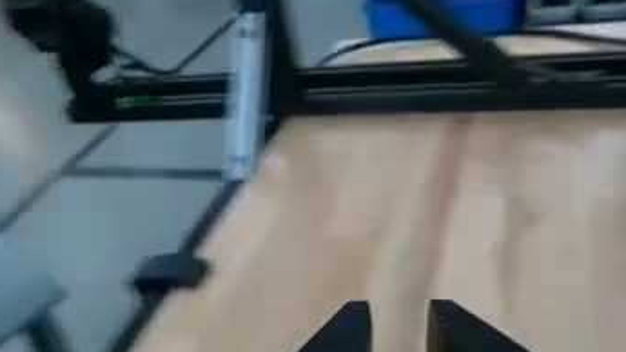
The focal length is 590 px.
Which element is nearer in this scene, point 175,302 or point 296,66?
point 175,302

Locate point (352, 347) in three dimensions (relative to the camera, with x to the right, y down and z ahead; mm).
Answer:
(6, 24, 81)

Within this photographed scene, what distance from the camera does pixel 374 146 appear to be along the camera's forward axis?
0.526 meters

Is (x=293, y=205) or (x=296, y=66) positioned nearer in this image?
(x=293, y=205)

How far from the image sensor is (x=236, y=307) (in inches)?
15.33

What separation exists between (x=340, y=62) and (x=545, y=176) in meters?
0.303

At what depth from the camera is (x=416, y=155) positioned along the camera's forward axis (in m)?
0.497

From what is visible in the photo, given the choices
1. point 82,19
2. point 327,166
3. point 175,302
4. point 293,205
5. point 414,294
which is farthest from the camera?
point 82,19

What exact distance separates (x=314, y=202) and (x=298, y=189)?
27 millimetres

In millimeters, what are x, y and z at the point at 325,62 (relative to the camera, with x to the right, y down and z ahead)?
(15, -125, 659)

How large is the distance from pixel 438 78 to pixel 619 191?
222 mm

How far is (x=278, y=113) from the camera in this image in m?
0.611

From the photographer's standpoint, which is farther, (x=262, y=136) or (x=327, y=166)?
(x=262, y=136)

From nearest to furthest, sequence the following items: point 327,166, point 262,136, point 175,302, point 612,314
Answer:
point 612,314 → point 175,302 → point 327,166 → point 262,136

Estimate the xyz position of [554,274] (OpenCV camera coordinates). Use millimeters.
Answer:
(150, 61, 351)

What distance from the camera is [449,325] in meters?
0.089

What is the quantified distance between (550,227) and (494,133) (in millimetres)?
134

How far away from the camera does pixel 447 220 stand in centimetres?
41.7

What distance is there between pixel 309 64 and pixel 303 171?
18.4cm

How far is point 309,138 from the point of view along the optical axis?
0.562m

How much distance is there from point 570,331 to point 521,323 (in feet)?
0.087

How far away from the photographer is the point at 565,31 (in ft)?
2.024

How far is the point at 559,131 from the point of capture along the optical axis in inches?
18.85
